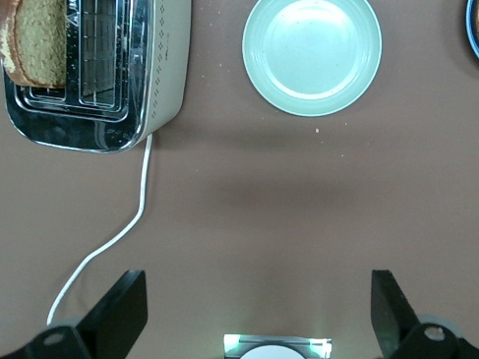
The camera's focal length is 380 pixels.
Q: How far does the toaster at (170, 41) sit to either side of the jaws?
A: Left by 129mm
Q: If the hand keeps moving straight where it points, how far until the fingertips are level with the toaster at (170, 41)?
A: 312mm
